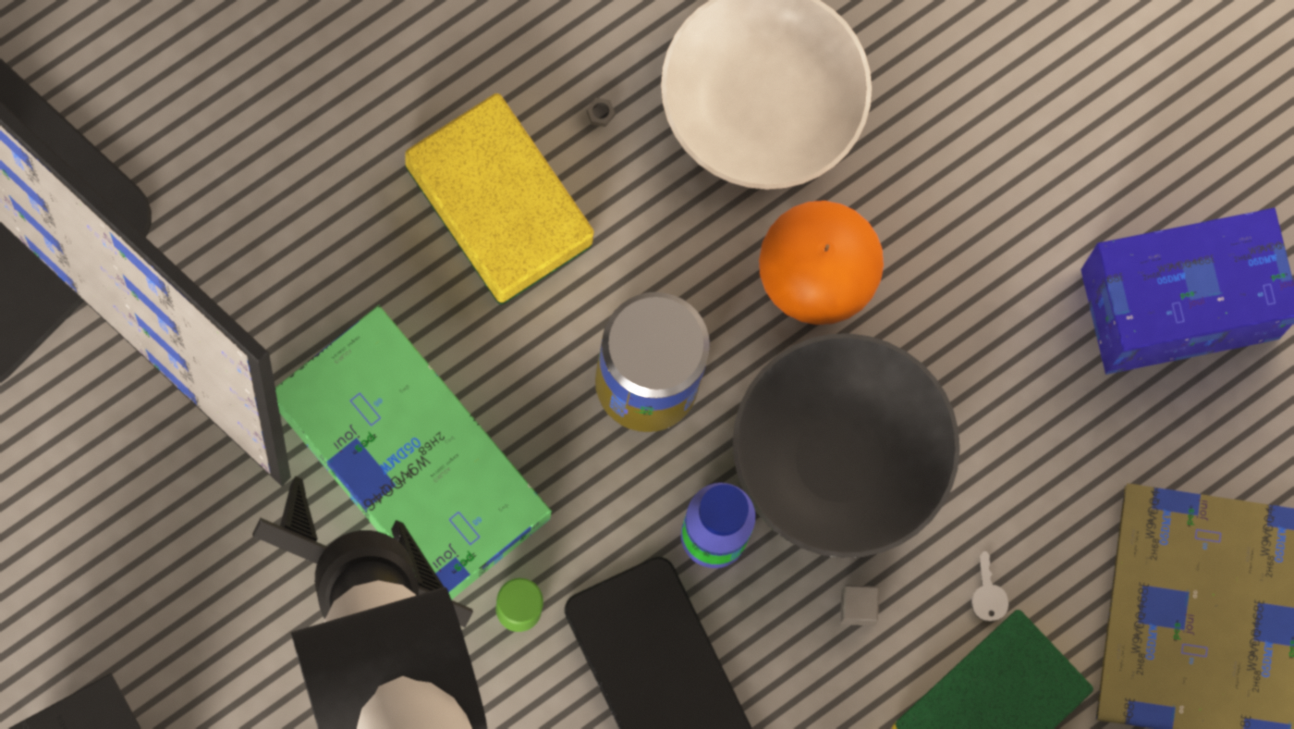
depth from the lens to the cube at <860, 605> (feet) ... 9.2
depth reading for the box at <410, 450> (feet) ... 9.1
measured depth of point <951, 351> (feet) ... 9.4
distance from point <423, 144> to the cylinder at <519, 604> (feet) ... 1.0
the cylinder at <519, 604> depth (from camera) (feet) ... 9.1
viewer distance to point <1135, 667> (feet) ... 9.2
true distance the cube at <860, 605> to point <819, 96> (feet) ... 1.1
